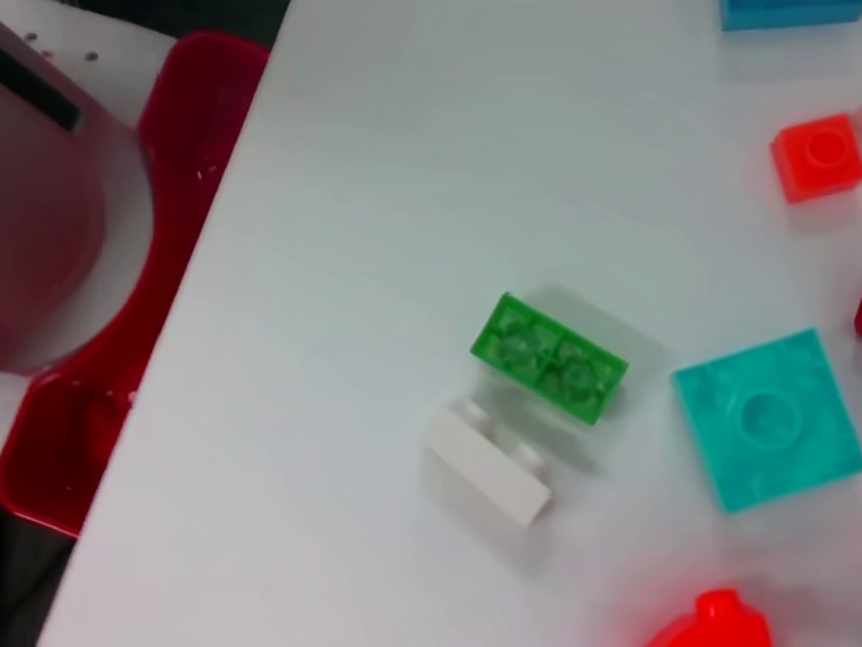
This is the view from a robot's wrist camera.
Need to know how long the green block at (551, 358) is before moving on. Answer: 32 mm
